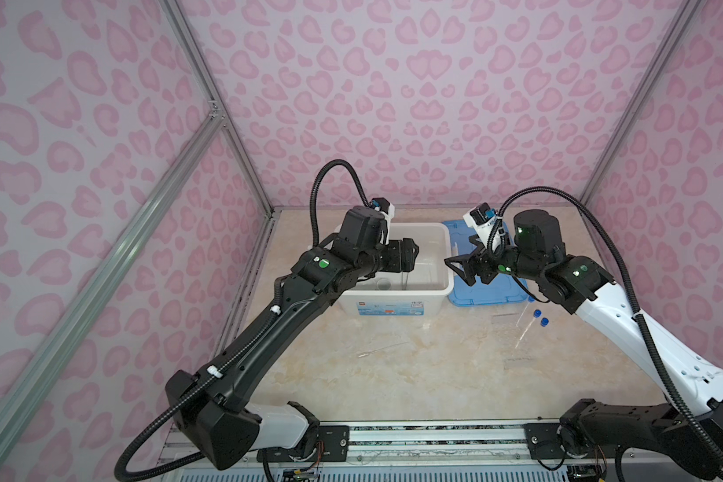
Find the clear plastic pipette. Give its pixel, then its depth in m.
(362, 355), 0.880 m
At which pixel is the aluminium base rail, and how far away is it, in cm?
(486, 450), 74.4 cm
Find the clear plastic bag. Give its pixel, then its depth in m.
(512, 359), 0.843 m
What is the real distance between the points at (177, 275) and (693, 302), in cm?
126.1
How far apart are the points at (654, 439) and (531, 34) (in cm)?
88.3
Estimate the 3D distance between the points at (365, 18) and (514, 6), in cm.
36.1
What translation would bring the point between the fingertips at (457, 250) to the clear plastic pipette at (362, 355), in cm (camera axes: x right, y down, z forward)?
-22.9, 28.7, 15.8
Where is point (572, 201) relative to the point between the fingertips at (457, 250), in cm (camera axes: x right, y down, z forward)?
17.0, -9.0, -16.3
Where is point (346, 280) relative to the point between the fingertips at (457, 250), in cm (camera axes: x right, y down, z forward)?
-20.3, 3.7, -21.1
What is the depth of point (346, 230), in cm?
53.7
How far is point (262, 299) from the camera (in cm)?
100.4
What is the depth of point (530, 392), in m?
0.83
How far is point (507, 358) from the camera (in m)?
0.86
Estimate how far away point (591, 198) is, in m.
1.21
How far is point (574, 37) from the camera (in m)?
0.83
